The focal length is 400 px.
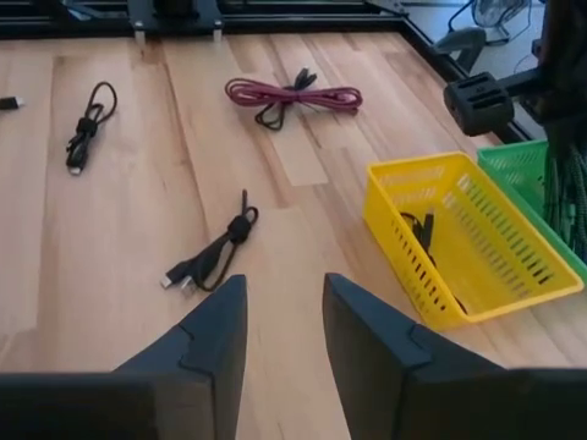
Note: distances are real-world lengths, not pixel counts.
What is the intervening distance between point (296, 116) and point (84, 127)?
0.775 feet

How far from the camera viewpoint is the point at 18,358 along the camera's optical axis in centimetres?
25.0

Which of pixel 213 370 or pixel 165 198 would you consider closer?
pixel 213 370

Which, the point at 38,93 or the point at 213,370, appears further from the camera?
the point at 38,93

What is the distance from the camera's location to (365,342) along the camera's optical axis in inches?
3.13

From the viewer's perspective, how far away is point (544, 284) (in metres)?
0.335

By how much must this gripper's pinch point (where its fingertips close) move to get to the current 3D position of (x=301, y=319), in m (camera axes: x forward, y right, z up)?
(0.204, 0.007, -0.059)

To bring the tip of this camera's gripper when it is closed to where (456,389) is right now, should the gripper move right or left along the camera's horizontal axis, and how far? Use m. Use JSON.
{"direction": "right", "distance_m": 0.022}

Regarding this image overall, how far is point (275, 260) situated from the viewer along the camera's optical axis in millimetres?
343

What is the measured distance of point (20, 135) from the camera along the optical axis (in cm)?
37.6

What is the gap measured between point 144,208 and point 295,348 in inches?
7.13

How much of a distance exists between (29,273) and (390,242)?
0.973 feet

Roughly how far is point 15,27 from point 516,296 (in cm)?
63.8

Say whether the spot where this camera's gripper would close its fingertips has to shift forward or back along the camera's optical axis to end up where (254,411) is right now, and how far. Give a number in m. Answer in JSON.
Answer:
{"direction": "forward", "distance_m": 0.154}

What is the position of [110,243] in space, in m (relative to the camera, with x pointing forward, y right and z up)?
(0.320, -0.154, -0.020)

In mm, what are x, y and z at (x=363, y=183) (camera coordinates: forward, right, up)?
(426, 72, 38)

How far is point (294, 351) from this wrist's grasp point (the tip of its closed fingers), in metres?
0.203

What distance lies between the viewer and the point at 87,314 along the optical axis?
0.279 metres

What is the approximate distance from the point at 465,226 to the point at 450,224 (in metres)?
0.014

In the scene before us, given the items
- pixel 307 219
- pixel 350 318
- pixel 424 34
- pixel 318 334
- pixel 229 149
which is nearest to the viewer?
pixel 350 318

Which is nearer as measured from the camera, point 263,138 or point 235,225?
point 235,225

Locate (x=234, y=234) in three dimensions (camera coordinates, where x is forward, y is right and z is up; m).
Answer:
(0.342, -0.052, -0.012)

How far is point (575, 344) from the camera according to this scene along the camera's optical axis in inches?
13.84

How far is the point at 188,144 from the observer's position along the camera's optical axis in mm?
413

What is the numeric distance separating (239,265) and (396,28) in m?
0.533

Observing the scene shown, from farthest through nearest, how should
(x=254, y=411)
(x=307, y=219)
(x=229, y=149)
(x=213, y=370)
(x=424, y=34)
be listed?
(x=424, y=34) > (x=229, y=149) > (x=307, y=219) > (x=254, y=411) > (x=213, y=370)

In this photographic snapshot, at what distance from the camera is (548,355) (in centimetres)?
33.9
